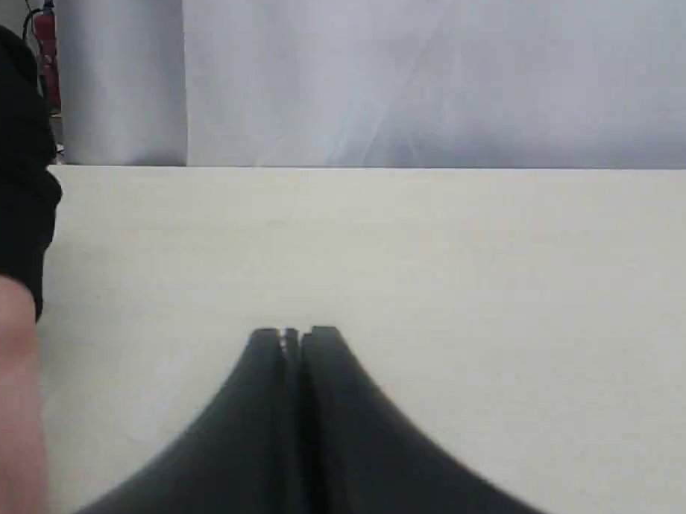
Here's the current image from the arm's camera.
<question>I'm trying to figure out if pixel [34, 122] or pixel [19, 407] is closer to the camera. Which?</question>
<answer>Pixel [19, 407]</answer>
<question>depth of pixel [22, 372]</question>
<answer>36.0 centimeters</answer>
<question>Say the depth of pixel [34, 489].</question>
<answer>32.4 centimeters</answer>
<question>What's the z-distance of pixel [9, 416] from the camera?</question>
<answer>33.4 centimeters</answer>
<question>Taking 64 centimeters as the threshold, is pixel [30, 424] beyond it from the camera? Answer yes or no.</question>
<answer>No</answer>
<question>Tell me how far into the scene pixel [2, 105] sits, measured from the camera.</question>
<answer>43.0 centimeters</answer>
